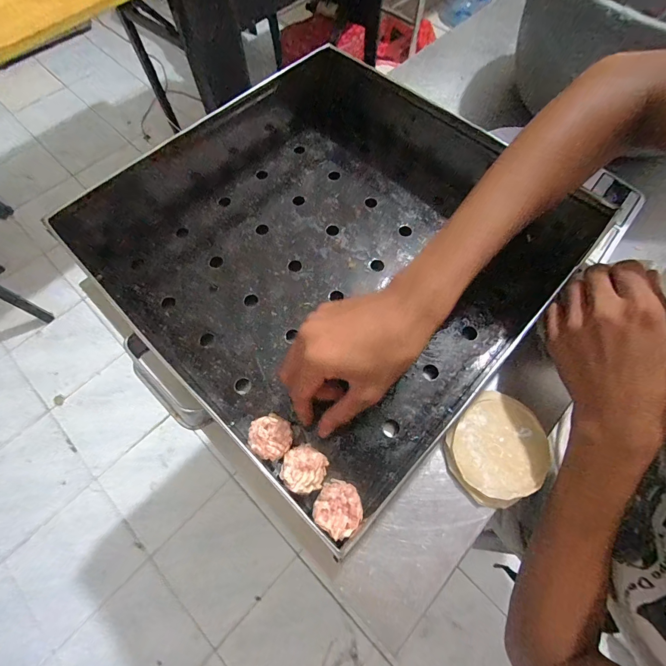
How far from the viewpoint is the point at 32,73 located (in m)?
1.75

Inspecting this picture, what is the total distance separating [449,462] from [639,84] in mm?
334

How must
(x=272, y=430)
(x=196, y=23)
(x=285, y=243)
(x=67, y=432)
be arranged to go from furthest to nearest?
(x=67, y=432) > (x=196, y=23) > (x=285, y=243) > (x=272, y=430)

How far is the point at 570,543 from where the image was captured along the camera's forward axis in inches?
11.30

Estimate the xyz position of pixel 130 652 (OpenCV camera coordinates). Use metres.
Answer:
(-0.526, 0.830, 0.877)

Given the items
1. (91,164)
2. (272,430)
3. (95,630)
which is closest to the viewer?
(272,430)

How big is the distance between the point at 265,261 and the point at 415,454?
0.26 metres

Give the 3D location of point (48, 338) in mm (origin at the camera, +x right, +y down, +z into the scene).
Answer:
(-1021, 21, 1215)

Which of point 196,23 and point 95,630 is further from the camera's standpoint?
point 196,23

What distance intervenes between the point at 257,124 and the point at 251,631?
3.872 feet

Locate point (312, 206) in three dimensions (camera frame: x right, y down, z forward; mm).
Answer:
(-25, -158, 424)

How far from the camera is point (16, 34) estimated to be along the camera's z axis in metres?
0.75

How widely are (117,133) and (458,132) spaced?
1.85 meters

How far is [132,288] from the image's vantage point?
380mm

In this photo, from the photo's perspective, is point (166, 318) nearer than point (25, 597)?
Yes

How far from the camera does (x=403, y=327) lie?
24.4cm

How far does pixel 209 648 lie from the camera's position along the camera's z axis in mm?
889

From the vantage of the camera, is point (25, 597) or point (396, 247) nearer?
point (396, 247)

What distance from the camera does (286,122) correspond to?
47.4 cm

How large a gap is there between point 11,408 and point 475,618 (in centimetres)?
157.0

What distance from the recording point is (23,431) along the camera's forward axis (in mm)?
1119

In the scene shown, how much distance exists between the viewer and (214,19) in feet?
3.31

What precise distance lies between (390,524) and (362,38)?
1969 mm
